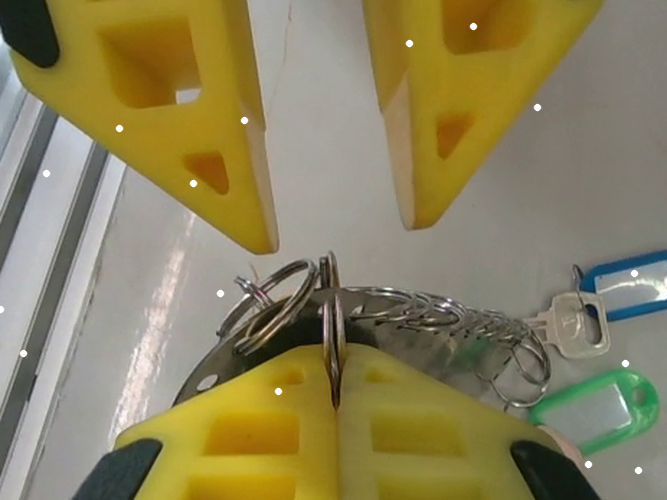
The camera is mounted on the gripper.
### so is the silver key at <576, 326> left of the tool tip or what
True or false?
False

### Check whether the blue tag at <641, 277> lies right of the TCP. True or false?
True

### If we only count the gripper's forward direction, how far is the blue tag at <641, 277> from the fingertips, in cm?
10.9 cm

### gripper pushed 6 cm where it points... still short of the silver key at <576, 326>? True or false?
True

